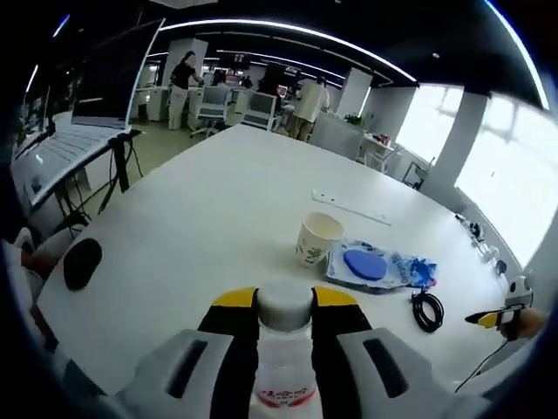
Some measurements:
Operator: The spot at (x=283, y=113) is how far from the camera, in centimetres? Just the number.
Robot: 279.6
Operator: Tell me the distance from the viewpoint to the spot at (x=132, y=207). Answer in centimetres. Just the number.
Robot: 28.7
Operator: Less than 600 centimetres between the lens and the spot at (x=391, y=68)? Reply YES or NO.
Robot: YES
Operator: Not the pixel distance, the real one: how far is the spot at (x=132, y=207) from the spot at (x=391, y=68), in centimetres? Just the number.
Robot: 547.8
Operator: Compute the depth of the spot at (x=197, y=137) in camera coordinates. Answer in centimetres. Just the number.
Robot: 279.1
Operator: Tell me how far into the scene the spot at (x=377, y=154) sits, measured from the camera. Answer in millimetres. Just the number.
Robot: 2818
